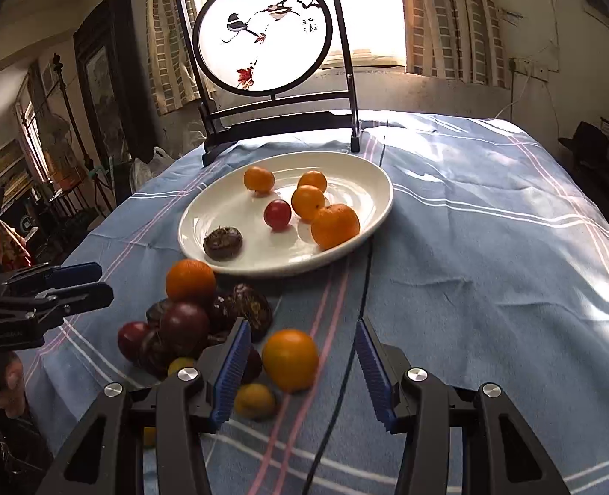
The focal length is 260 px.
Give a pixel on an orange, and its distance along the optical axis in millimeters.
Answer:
(291, 359), 148 millimeters

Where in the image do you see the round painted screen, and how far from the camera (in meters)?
(264, 35), 0.414 meters

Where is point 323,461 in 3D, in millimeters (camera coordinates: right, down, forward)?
(11, 122, 114)

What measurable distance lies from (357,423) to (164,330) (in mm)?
149

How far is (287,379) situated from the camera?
14.5 cm

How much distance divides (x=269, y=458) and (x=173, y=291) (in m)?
0.144

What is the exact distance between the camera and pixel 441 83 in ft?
2.870

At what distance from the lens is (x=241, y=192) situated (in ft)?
1.243

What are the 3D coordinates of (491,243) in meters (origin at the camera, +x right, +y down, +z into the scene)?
(0.198, -0.006, 0.228)

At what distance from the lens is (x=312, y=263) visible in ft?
0.685

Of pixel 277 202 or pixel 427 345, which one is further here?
pixel 277 202

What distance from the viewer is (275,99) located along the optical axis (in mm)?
512

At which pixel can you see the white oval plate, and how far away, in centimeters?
(371, 180), 31.4 centimeters

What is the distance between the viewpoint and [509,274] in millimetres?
191

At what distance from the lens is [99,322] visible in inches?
9.19

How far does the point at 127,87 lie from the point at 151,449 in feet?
5.881

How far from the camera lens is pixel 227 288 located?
0.225 meters

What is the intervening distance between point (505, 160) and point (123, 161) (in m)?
1.985

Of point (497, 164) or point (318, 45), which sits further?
point (318, 45)

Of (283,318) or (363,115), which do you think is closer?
(283,318)

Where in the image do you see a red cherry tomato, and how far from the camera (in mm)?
(278, 213), 288 mm

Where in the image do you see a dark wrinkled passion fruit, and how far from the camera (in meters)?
[222, 243], 0.260 meters
